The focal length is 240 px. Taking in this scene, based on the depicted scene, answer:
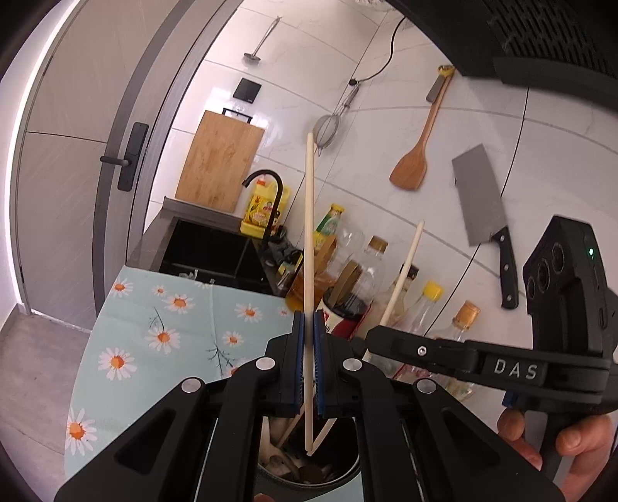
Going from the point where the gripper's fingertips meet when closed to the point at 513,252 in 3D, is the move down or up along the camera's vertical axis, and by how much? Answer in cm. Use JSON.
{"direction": "up", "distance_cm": 4.4}

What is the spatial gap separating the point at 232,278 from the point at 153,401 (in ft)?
2.46

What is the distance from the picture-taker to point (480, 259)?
32.0 centimetres

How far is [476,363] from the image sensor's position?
7.4 centimetres

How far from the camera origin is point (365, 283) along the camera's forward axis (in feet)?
1.47

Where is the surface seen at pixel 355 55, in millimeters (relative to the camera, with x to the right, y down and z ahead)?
(201, -914, 772)

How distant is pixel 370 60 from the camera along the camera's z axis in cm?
72.3

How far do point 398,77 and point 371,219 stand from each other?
19.92 inches

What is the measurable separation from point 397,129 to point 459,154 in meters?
0.23

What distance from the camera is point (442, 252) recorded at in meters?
0.39

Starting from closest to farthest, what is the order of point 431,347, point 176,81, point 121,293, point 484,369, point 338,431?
point 484,369 → point 431,347 → point 338,431 → point 121,293 → point 176,81

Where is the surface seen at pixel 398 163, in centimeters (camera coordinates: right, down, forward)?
(20.9, -22.7, 51.1)

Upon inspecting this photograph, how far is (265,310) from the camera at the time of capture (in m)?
0.53

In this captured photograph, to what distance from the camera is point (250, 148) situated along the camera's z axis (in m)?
0.83

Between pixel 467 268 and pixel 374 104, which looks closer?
pixel 467 268

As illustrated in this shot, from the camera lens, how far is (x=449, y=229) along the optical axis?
384mm

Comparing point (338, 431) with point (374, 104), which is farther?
point (374, 104)

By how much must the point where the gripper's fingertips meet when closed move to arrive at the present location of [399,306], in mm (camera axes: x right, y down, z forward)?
(159, 50, 268)

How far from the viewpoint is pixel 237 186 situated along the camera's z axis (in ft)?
2.89

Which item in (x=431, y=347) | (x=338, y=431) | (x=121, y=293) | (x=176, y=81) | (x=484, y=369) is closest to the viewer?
(x=484, y=369)

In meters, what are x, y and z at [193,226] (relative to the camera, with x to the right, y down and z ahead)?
(-0.438, -0.120, 0.814)

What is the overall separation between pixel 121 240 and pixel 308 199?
1.05 meters

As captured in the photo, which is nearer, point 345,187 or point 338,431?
point 338,431

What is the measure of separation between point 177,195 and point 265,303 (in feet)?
1.93

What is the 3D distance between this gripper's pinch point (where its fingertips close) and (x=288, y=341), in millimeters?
37

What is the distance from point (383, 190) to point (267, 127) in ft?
1.85

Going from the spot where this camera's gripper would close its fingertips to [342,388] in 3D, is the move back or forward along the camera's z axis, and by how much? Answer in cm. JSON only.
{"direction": "back", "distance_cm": 6.0}
